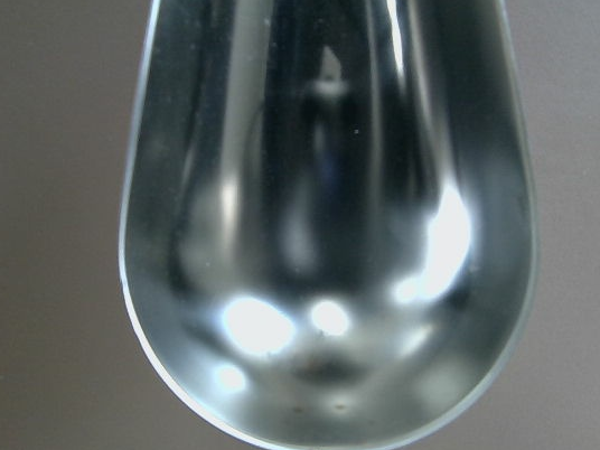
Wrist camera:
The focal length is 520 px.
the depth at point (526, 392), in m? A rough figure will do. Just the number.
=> 0.27
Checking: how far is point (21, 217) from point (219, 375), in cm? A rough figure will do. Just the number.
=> 17
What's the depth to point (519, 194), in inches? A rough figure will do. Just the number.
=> 6
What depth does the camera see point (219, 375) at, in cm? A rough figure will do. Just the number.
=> 9
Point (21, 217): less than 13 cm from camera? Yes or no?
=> No.
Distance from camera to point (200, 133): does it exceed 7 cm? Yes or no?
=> Yes.
